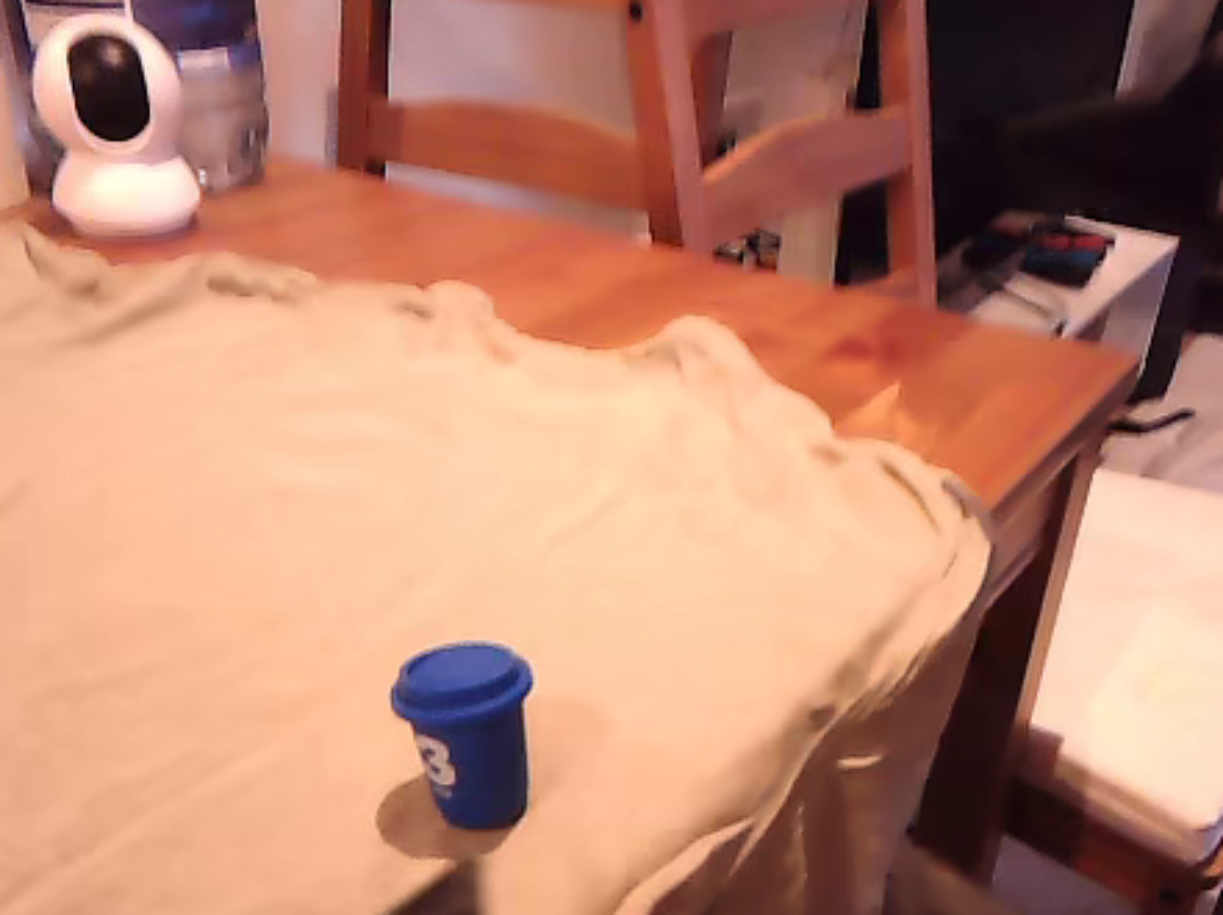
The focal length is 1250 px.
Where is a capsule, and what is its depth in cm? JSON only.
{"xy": [464, 733], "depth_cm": 30.7}
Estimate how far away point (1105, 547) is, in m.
0.980
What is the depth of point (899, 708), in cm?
43.3
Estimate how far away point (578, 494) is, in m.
0.485
